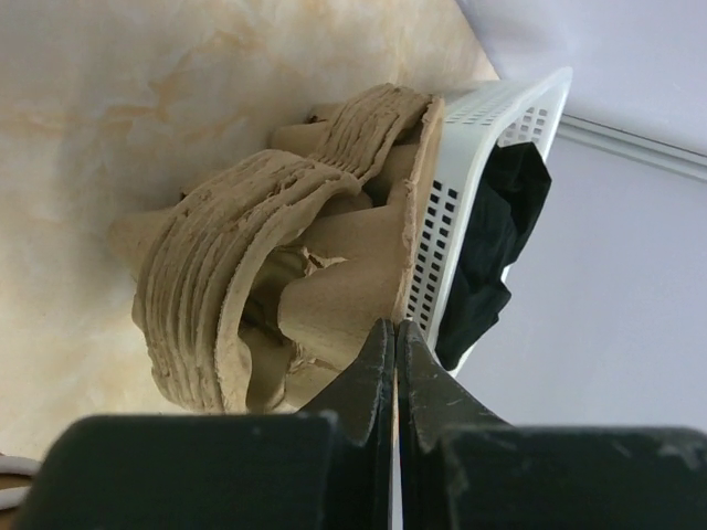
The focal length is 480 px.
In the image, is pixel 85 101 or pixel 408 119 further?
pixel 408 119

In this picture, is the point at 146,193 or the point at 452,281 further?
the point at 452,281

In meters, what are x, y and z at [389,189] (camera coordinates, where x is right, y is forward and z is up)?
(0.015, 0.200, 0.032)

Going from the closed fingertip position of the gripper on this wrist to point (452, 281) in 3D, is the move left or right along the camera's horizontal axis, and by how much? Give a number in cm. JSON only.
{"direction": "right", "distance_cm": 6.2}

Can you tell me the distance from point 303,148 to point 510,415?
2.266ft

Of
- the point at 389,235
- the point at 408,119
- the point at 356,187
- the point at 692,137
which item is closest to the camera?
the point at 389,235

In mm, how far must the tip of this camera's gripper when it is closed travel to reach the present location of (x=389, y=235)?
38

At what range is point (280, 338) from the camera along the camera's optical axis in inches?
7.46

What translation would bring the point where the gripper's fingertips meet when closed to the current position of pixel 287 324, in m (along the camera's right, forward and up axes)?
(-0.037, 0.025, -0.002)

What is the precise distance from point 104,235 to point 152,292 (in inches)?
2.47

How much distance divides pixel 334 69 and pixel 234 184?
160 millimetres

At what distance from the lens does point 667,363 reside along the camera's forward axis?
2.218ft

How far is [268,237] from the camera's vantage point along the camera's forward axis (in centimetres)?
16.8

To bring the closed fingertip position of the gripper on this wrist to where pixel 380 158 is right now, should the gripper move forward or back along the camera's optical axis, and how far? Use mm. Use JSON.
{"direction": "forward", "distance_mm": 59}

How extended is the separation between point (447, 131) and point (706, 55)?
24.3 cm

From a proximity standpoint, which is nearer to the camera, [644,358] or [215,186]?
[215,186]

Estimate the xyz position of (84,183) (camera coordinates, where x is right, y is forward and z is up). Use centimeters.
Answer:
(-10.8, 20.2, 3.3)

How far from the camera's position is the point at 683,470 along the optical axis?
0.094 ft

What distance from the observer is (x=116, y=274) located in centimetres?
23.3

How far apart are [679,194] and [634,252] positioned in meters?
0.10

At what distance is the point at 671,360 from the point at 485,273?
476 mm

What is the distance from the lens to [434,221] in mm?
335

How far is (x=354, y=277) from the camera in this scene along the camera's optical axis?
16.6 cm

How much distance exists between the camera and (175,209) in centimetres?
18.0

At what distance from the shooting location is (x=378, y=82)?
0.36 meters

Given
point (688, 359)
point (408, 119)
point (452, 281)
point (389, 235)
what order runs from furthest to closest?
point (688, 359) → point (452, 281) → point (408, 119) → point (389, 235)

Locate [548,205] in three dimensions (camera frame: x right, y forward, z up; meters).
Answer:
(0.314, 0.744, 0.095)
